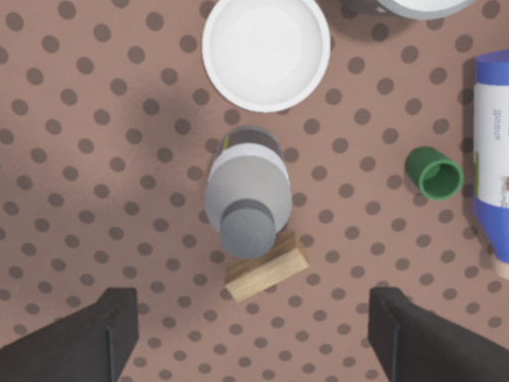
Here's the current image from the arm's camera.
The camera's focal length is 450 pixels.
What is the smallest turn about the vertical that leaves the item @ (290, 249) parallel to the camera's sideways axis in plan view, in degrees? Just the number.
31

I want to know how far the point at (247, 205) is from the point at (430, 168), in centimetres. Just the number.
19

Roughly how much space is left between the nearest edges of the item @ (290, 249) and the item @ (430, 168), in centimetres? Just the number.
10

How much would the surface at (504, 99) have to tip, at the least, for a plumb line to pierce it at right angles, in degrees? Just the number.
47

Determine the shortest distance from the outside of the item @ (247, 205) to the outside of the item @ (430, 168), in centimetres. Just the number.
10

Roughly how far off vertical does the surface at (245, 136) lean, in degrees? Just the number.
0

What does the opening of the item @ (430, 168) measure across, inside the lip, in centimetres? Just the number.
3

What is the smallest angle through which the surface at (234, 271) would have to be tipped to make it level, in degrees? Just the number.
90

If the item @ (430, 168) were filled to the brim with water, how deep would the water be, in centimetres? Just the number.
3

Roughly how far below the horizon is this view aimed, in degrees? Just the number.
68

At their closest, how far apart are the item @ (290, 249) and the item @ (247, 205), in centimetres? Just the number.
5

